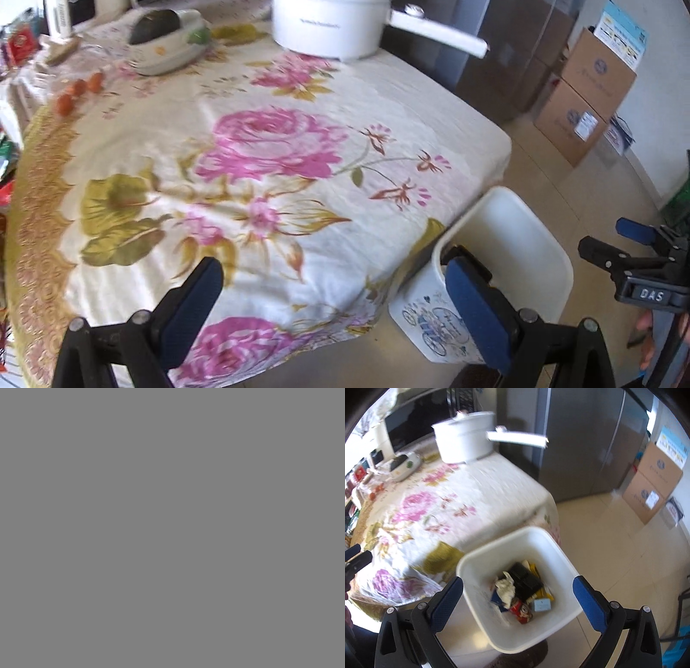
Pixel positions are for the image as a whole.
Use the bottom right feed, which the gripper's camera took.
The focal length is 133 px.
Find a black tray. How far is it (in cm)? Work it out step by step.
Position in the image: (525, 579)
Edge pixels: (510, 566), (534, 594)
Apparent size = √((534 − 510)² + (594 − 566)²) = 37 px
Actual size ≈ 11.3 cm
Distance from the camera = focal length × actual size / apparent size = 133 × 11.3 / 37 = 40.6 cm
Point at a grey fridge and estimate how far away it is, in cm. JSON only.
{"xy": [582, 442], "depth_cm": 38.0}
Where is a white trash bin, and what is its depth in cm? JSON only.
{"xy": [550, 540], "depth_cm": 29.5}
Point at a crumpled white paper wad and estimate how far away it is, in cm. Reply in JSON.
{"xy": [506, 588], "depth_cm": 36.0}
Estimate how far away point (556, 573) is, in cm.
31.9
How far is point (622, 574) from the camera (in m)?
0.507
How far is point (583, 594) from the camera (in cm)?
8.6
